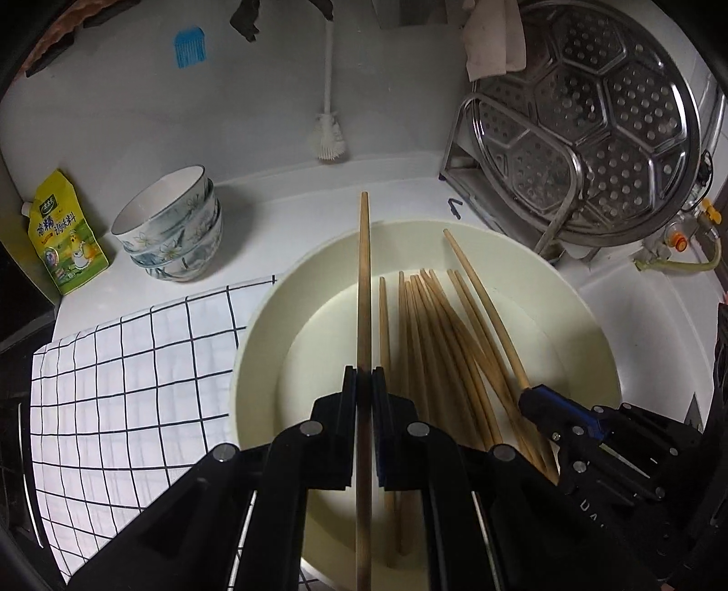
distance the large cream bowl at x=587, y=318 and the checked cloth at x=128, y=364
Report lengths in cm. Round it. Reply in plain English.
The vector from the large cream bowl at x=587, y=318 to the checked cloth at x=128, y=364 has a length of 45 cm.
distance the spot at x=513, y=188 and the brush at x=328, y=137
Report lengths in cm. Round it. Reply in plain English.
The vector from the spot at x=513, y=188 to the brush at x=328, y=137 has a length of 24 cm.
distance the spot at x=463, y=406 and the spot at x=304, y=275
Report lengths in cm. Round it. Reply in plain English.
The vector from the spot at x=463, y=406 to the spot at x=304, y=275 has a length of 15 cm.
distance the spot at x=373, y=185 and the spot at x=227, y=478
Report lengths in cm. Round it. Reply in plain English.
The vector from the spot at x=373, y=185 to the spot at x=227, y=478 has a length of 40 cm.
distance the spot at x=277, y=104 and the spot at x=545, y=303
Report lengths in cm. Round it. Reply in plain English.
The vector from the spot at x=277, y=104 to the spot at x=545, y=303 has a length of 36 cm.
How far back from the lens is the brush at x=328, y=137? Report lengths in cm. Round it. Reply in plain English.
The camera is separated from the brush at x=328, y=137 by 30 cm.
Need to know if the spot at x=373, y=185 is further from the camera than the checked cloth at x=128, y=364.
Yes.
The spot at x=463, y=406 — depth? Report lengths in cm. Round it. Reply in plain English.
The camera depth at the spot at x=463, y=406 is 19 cm.
